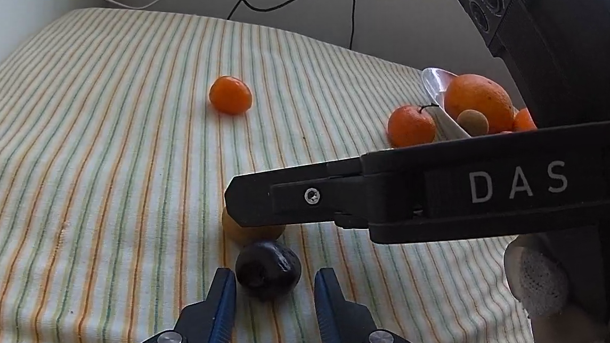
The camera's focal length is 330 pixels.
### Which side edge of the image is the bowl near (x=437, y=82) close to, left or right?
right

### For a person standing where the camera is and facing the same way, which hand, left or right, is nearer to the bowl near (x=437, y=82)?
right

